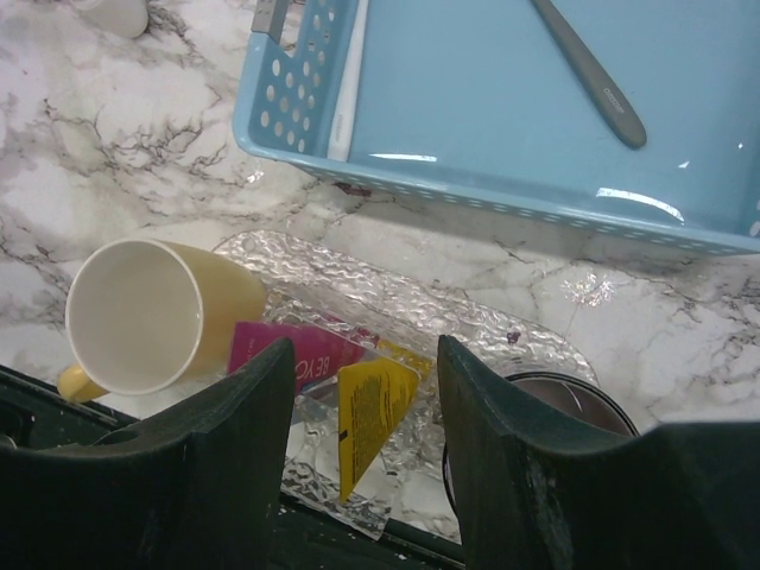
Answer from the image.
the grey toothbrush forward offset from the gripper tips along the gripper's pointing direction = 18.5 centimetres
the blue basket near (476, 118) depth (from camera) = 30.1 centimetres
the pink tube forward offset from the gripper tips along the gripper's pointing direction = 4.4 centimetres
lateral correction for the blue basket = right
